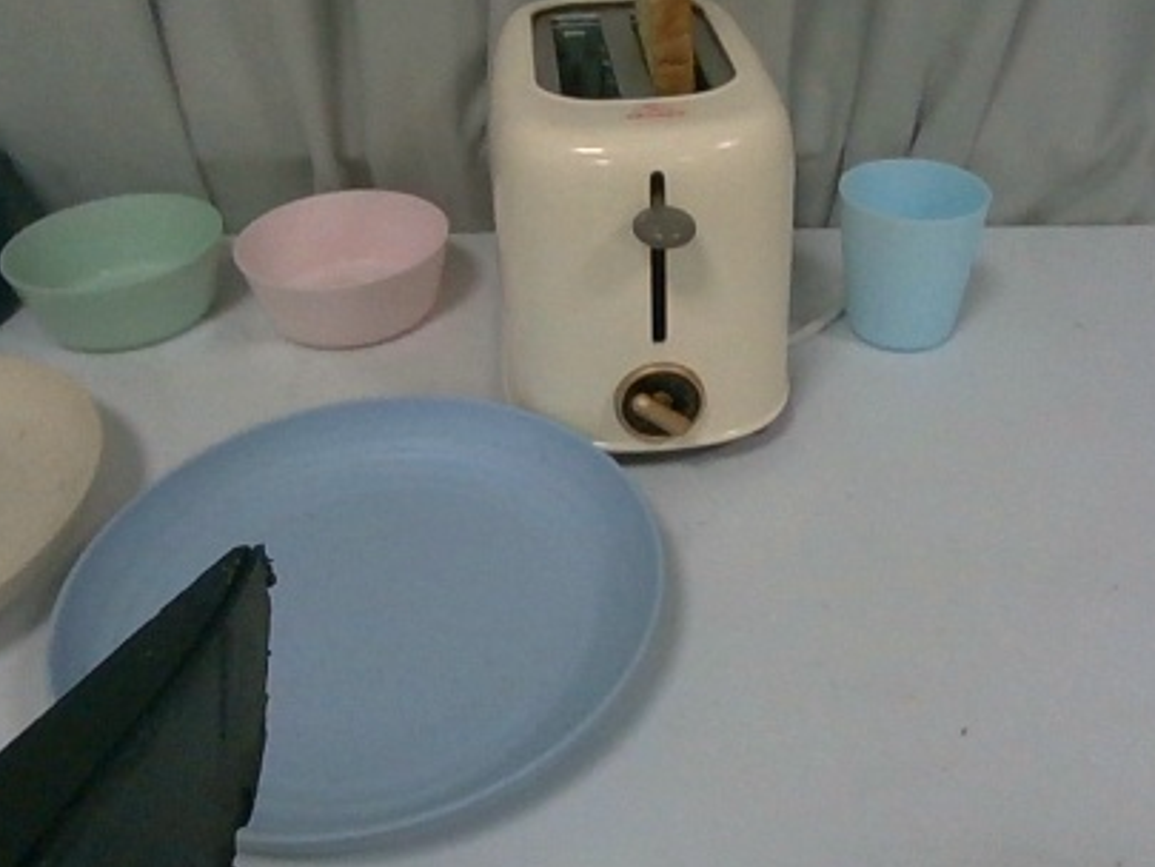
> Quick one: depth of the light blue cup in m?
0.560 metres
> The pink bowl seen at 349,240: how wide in m?
0.115 metres
> Is the blue plate nearer the camera than the pink bowl seen at 349,240, or is it the reverse?
the blue plate
> How far from the camera would you say the green bowl seen at 75,255 is in m?
0.660 metres
